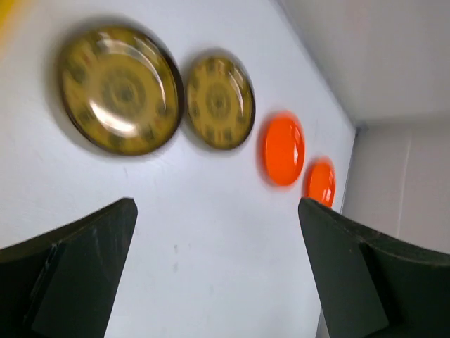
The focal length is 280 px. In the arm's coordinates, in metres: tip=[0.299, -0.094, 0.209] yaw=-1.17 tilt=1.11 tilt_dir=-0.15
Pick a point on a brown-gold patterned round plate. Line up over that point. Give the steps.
Brown-gold patterned round plate: pixel (121, 84)
Going straight down, the gripper lands at: (81, 186)
Offset right in the picture ~ 0.041 m
Offset up in the picture ~ 0.113 m
Picture right, in the arm's axes = (cos(yaw), sin(yaw)) = (cos(-1.17), sin(-1.17)) = (0.390, -0.921)
Picture up, in the arm's axes = (-sin(yaw), cos(yaw)) = (0.921, 0.390)
Move = offset right * picture right + offset up * picture up = 0.041 * (0.390, -0.921) + 0.113 * (0.921, 0.390) = (0.120, 0.006) m
New position = tip + move = (0.299, -0.094) + (0.120, 0.006) = (0.419, -0.088) m
Distance to move = sqrt(0.120**2 + 0.006**2) = 0.120 m
Already lined up (within 0.02 m)? 0.120 >= 0.02, so no
